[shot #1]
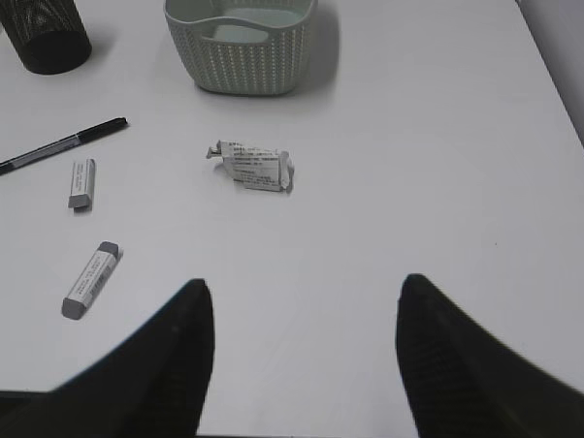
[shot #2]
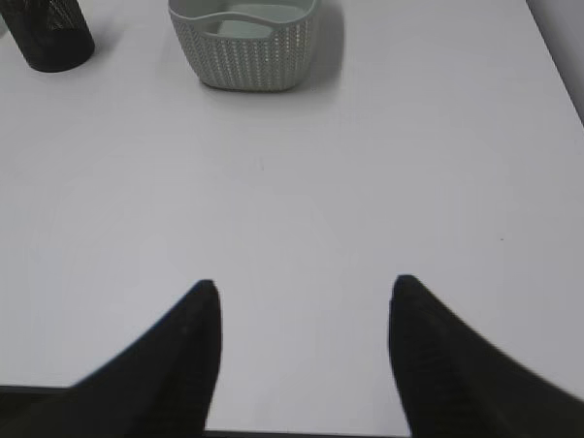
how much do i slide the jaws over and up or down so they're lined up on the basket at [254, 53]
left by 1.8 in; up by 0.9 in

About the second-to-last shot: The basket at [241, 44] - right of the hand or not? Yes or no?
no

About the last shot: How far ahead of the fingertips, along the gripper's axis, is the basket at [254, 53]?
15.6 in

